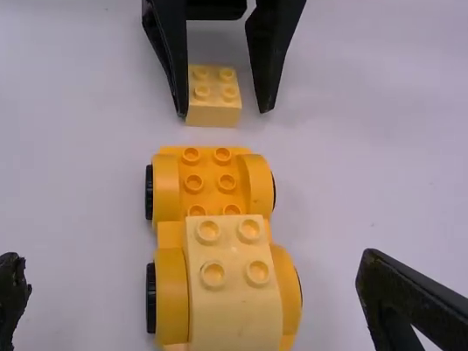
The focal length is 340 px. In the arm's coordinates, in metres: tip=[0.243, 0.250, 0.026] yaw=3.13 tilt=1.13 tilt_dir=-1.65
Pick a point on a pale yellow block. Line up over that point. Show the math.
Pale yellow block: pixel (235, 300)
Spot straight below the gripper: (179, 303)
Gap right in the image ≈ 0.020 m
Gap up in the image ≈ 0.000 m
Image right, in the arm's axes = (cos(yaw), sin(yaw)) = (cos(3.13), sin(3.13)) = (-1.000, 0.012)
Image up, in the arm's axes = (-sin(yaw), cos(yaw)) = (-0.012, -1.000)
Move = gap right × image right + gap up × image up = 0.020 × (-1.000, 0.012) + 0.000 × (-0.012, -1.000) = (-0.020, 0.000) m
Target = tip + move = (0.243, 0.250) + (-0.020, 0.000) = (0.223, 0.250) m
Distance to move = √((-0.020)² + 0.000²) = 0.02000 m
Lined up before moving (within 0.02 m)? 0.02000 ≥ 0.02, so no
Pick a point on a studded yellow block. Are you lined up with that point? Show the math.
Studded yellow block: pixel (214, 101)
Spot straight below the gripper: (179, 303)
Gap right in the image ≈ 0.021 m
Gap up in the image ≈ 0.115 m
Image right, in the arm's axes = (cos(yaw), sin(yaw)) = (cos(3.13), sin(3.13)) = (-1.000, 0.012)
Image up, in the arm's axes = (-sin(yaw), cos(yaw)) = (-0.012, -1.000)
Move = gap right × image right + gap up × image up = 0.021 × (-1.000, 0.012) + 0.115 × (-0.012, -1.000) = (-0.022, -0.115) m
Target = tip + move = (0.243, 0.250) + (-0.022, -0.115) = (0.221, 0.135) m
Distance to move = √((-0.022)² + (-0.115)²) = 0.117 m
Lined up (within 0.02 m)? 0.117 ≥ 0.02, so no
